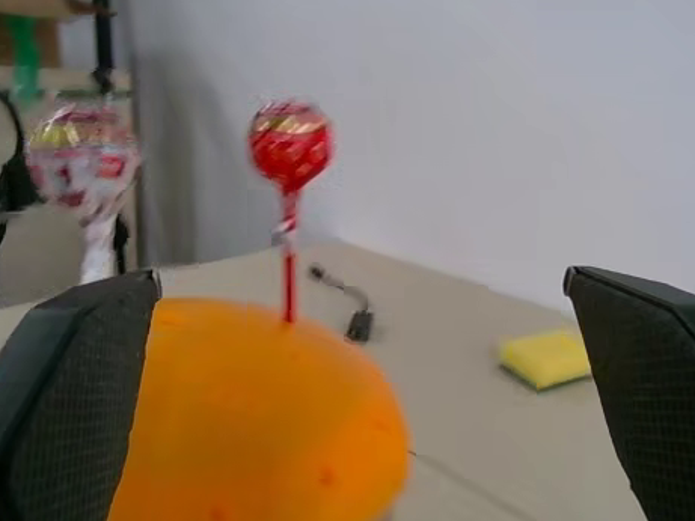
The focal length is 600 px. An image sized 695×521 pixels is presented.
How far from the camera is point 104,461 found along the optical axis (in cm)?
7.4

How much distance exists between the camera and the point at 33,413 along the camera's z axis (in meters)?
0.060

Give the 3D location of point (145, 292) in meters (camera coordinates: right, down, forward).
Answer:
(-0.033, 0.005, 0.096)

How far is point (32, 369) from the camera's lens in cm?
6.4

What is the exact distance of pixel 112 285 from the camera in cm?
8.9

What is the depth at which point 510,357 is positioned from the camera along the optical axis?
0.589m

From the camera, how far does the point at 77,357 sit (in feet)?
0.223

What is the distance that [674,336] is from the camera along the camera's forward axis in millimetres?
72

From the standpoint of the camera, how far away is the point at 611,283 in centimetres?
9.0

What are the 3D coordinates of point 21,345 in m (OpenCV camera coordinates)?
(-0.039, 0.010, 0.069)

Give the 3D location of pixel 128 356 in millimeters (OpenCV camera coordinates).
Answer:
(-33, 14, 87)

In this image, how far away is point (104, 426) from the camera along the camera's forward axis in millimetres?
75
